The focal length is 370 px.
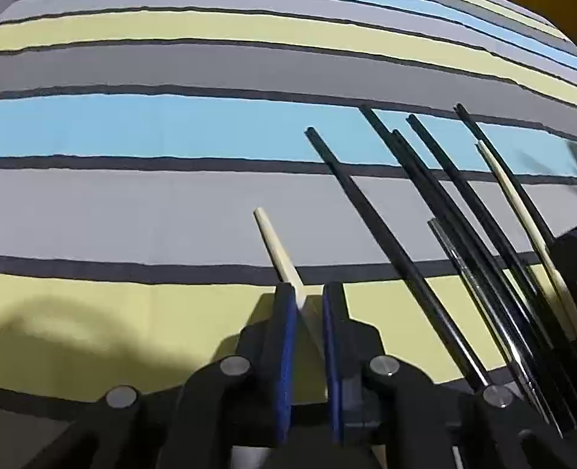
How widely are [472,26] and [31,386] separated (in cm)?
44.0

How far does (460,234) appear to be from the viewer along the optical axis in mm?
157

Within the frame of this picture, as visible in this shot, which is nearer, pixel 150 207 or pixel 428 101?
pixel 150 207

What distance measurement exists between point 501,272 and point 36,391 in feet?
0.624

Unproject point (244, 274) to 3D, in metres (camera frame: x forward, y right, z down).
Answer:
(0.132, -0.016, 0.014)

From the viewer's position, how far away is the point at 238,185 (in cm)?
15.2

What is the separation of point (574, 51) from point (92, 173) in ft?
2.044

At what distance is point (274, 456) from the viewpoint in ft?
0.333

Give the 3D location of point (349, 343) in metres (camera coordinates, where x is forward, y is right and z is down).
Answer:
(0.089, 0.015, 0.028)

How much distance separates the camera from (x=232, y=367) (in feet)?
0.269

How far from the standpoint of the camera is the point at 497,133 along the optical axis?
0.671 feet

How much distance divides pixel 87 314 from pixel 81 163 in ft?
0.228

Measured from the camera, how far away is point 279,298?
0.367ft

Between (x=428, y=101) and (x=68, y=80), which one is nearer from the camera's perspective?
(x=68, y=80)

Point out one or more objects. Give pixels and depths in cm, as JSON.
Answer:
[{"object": "table", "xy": [130, 206], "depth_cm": 13.8}]

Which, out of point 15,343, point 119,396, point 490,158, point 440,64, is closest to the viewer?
point 119,396

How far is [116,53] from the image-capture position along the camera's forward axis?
187 mm

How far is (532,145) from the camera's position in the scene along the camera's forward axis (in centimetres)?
20.7
